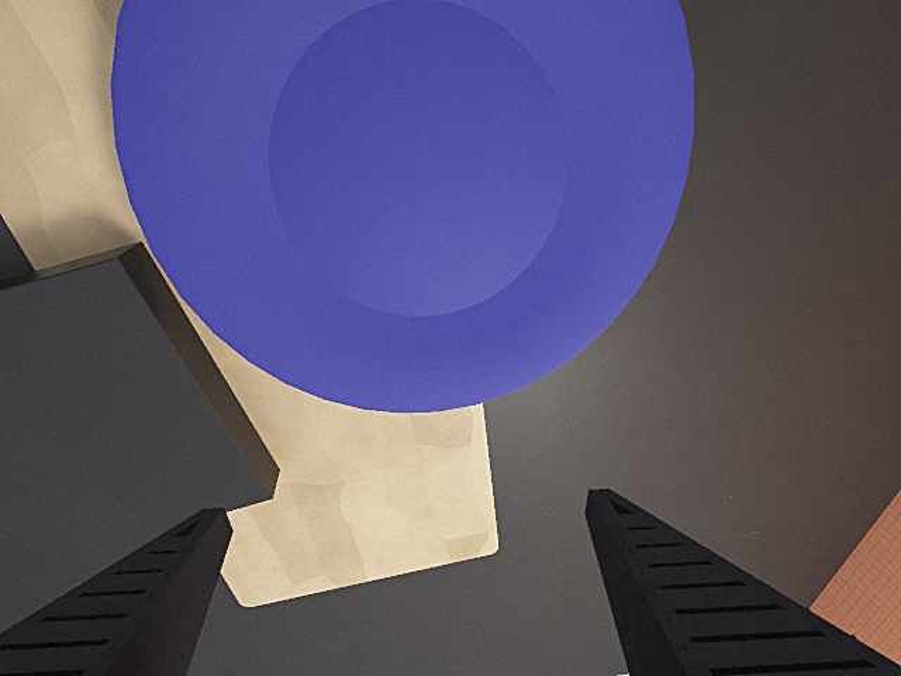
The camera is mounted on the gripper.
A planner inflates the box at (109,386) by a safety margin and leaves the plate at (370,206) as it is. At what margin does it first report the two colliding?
1.4 cm.
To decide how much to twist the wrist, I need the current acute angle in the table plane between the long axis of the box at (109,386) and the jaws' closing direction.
78 deg.
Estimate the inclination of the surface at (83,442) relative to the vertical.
90 deg.
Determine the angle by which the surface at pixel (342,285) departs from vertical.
89 deg.
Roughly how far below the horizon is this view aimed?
60 deg.
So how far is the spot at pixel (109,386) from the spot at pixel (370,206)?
16.6 cm.
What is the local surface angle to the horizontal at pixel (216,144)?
22 deg.
